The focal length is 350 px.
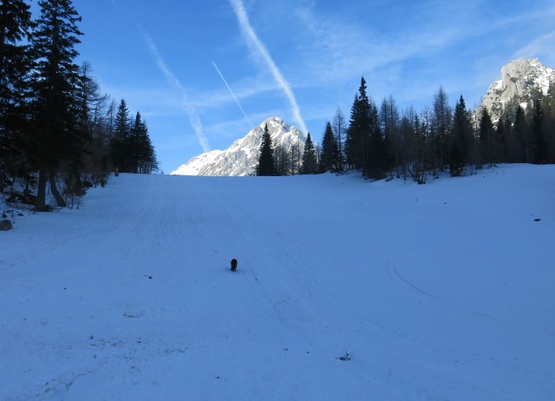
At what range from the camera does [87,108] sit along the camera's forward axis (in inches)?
843

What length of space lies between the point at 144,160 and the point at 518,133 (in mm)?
71715

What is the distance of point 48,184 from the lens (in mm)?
28094

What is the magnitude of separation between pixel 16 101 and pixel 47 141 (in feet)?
8.25

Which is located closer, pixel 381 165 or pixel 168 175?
pixel 381 165

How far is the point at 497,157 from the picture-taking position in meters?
52.8

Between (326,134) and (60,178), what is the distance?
54133mm

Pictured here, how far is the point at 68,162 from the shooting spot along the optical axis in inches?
821

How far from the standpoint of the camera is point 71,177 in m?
26.7

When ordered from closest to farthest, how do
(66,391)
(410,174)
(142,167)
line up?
(66,391) → (410,174) → (142,167)

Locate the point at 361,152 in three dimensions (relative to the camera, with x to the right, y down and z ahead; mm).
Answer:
(12519, -7200, 52219)

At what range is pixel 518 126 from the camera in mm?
65250

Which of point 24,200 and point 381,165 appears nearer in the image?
point 24,200

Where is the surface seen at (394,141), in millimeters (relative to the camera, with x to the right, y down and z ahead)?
(15871, -8083, 47500)

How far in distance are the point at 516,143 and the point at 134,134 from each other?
6845 centimetres

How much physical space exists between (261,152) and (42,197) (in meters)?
58.3

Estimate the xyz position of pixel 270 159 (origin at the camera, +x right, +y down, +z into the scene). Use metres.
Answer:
(-1.39, -8.78, 74.38)

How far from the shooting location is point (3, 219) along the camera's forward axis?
1434 centimetres

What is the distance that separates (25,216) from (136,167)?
55.1 meters

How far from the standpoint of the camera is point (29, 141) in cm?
1731

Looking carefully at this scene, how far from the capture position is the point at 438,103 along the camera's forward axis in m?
60.6

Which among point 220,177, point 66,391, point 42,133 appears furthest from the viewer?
point 220,177
